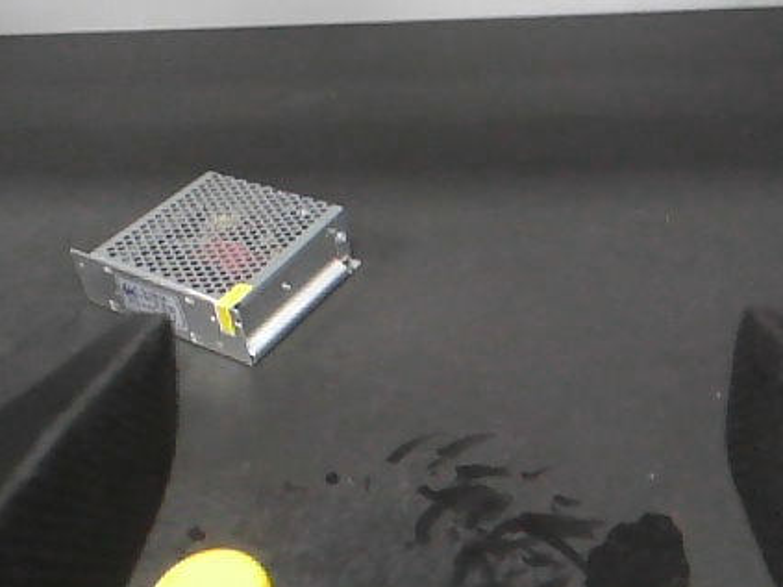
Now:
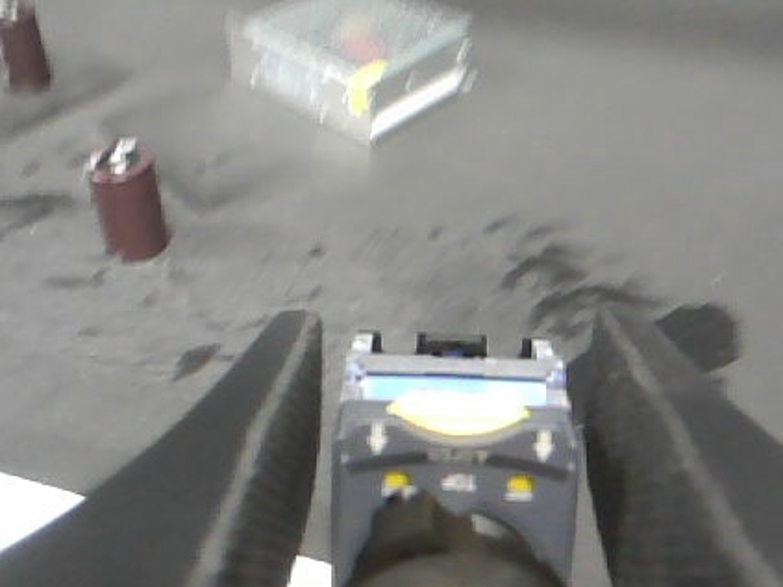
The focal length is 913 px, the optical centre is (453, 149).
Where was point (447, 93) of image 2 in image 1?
[335, 279]
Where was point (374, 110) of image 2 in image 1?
[248, 330]
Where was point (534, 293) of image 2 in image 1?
[452, 539]
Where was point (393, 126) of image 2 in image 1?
[277, 335]
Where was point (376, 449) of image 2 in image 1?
moved
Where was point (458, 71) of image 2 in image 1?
[342, 254]
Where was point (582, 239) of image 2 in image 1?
[499, 451]
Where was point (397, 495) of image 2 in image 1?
out of view
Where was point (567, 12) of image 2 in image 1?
[453, 151]
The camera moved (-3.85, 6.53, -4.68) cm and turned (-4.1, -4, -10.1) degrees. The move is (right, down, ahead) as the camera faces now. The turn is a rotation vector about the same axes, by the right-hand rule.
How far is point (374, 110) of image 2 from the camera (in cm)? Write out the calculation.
In image 1: (248, 330)
Lens distortion: small
Without the rotation = (248, 330) rotated by (4.1, 4, 10.1) degrees = (293, 229)
Parallax in y = 229 - 110 = 119 px
Pixels from centre = 229 - 149 = 80 px
Depth = (focal length * move down - pixels from centre * move ahead) / parallax = (913 * 6.53 - 80 * (-4.68)) / 119 = (5961.89 - (-374.4)) / 119 = 6336.29 / 119 = 53.2 cm
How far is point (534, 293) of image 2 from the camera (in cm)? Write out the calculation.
In image 1: (452, 539)
Lens distortion: small
Without the rotation = (452, 539) rotated by (4.1, 4, 10.1) degrees = (454, 464)
Parallax in y = 464 - 293 = 171 px
Pixels from centre = 464 - 149 = 315 px
Depth = (focal length * move down - pixels from centre * move ahead) / parallax = (913 * 6.53 - 315 * (-4.68)) / 171 = (5961.89 - (-1474.2)) / 171 = 7436.09 / 171 = 43.5 cm
